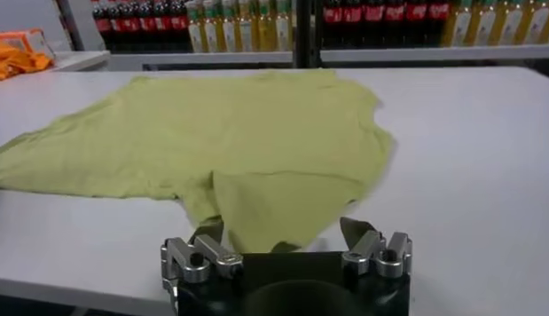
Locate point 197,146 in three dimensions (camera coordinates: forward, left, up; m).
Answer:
(0.400, 0.105, 0.016)

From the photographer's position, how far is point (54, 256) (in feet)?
0.833

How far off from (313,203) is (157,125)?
298 mm

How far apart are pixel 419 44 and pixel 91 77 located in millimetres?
1058

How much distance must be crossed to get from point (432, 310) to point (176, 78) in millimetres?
642

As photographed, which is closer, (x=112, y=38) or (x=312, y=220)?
(x=312, y=220)

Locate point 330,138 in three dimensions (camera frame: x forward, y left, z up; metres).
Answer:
(0.402, -0.076, 0.027)

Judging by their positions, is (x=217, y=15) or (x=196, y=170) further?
(x=217, y=15)

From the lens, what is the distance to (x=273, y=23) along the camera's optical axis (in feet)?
3.732

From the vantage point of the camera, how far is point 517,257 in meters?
0.226

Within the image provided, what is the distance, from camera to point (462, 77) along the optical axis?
22.54 inches

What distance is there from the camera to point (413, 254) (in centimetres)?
23.5

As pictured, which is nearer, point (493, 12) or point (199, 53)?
point (493, 12)

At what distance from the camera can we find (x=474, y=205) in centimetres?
27.7

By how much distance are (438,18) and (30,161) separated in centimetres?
119.3

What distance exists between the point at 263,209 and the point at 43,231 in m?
0.215

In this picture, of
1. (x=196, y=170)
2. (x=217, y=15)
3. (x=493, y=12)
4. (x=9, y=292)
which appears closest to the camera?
(x=9, y=292)

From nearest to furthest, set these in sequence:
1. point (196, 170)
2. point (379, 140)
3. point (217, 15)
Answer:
point (196, 170), point (379, 140), point (217, 15)

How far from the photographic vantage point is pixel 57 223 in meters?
0.291

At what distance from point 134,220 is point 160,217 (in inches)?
1.01

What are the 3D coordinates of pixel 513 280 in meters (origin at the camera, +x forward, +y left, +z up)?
(0.210, -0.174, -0.090)

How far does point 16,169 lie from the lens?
37.6cm

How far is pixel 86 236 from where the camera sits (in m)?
0.273
